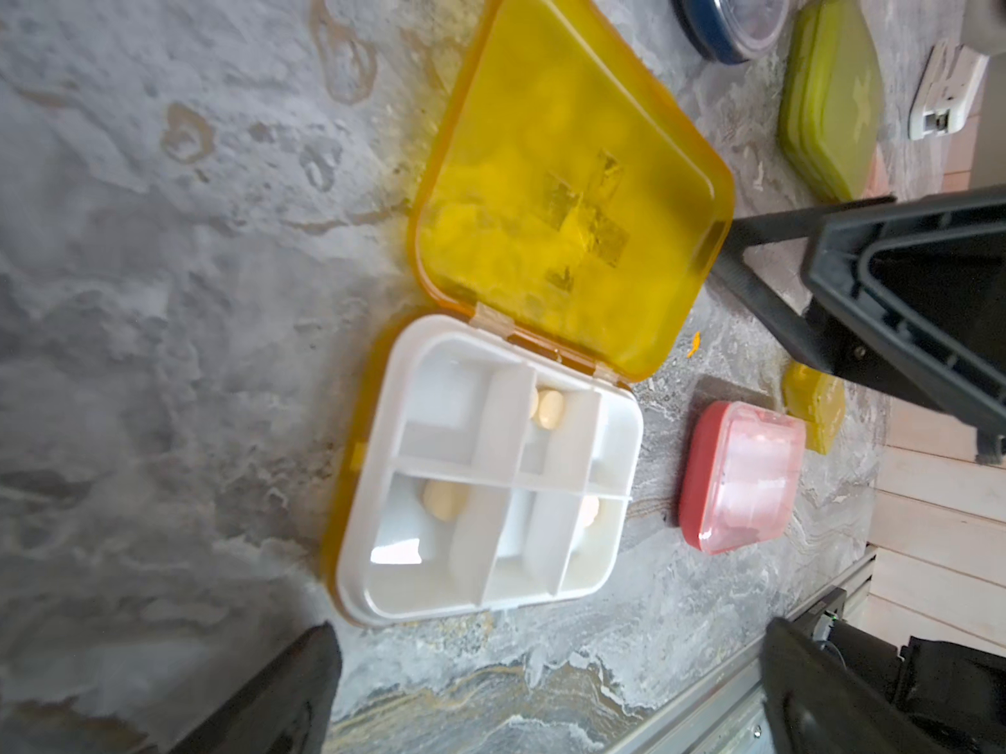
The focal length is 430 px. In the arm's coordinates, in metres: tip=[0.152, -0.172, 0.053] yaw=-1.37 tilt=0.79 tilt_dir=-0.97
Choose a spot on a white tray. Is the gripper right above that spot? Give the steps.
White tray: pixel (513, 555)
Going straight down, the gripper lands at: (490, 593)
Offset right in the picture ~ 0.016 m
Offset up in the picture ~ -0.001 m
Picture right, in the arm's axes = (cos(yaw), sin(yaw)) = (cos(-1.37), sin(-1.37)) = (0.199, -0.980)
Picture up, in the arm's axes = (-sin(yaw), cos(yaw)) = (0.980, 0.199)
Move = offset right * picture right + offset up * picture up = 0.016 * (0.199, -0.980) + (-0.001) * (0.980, 0.199) = (0.002, -0.016) m
Goal = tip + move = (0.152, -0.172) + (0.002, -0.016) = (0.154, -0.188) m
Length of the move = sqrt(0.002**2 + (-0.016)**2) = 0.016 m
Lined up (within 0.02 m)? 0.016 < 0.02, so yes
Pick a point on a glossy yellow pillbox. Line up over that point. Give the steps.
Glossy yellow pillbox: pixel (573, 213)
Going straight down, the gripper lands at: (490, 593)
Offset right in the picture ~ 0.047 m
Offset up in the picture ~ 0.094 m
Picture right, in the arm's axes = (cos(yaw), sin(yaw)) = (cos(-1.37), sin(-1.37)) = (0.199, -0.980)
Picture up, in the arm's axes = (-sin(yaw), cos(yaw)) = (0.980, 0.199)
Move = offset right * picture right + offset up * picture up = 0.047 * (0.199, -0.980) + 0.094 * (0.980, 0.199) = (0.101, -0.027) m
Goal = tip + move = (0.152, -0.172) + (0.101, -0.027) = (0.253, -0.199) m
Length of the move = sqrt(0.101**2 + (-0.027)**2) = 0.105 m
Lined up to begin with (within 0.02 m)? 0.105 >= 0.02, so no
